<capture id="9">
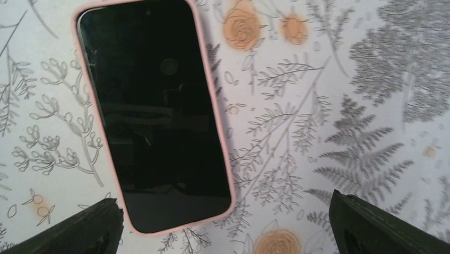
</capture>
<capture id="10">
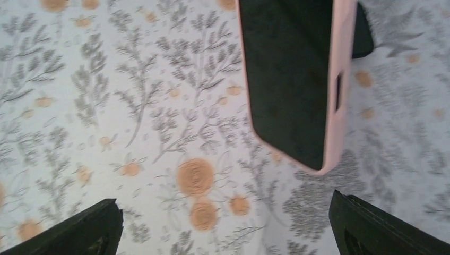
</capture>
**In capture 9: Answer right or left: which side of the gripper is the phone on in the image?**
left

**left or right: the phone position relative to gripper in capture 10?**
right

